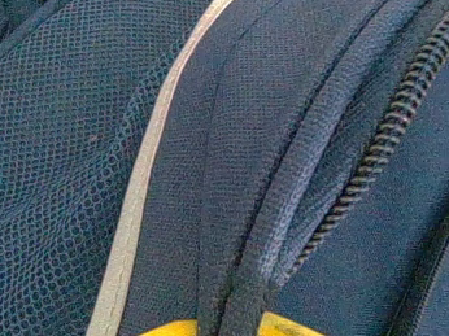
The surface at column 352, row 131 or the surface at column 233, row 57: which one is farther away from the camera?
Farther: the surface at column 233, row 57
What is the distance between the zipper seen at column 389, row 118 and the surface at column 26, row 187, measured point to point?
approx 10.9 cm
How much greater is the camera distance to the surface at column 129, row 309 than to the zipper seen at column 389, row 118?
3.7 cm more distance.
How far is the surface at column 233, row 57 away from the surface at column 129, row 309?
About 6.1 cm apart.
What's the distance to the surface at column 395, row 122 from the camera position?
It's 7.8 cm away.
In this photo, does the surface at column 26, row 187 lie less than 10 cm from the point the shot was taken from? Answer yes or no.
No
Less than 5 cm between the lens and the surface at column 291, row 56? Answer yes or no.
No
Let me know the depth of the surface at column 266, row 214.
Looks like 7.0 cm.
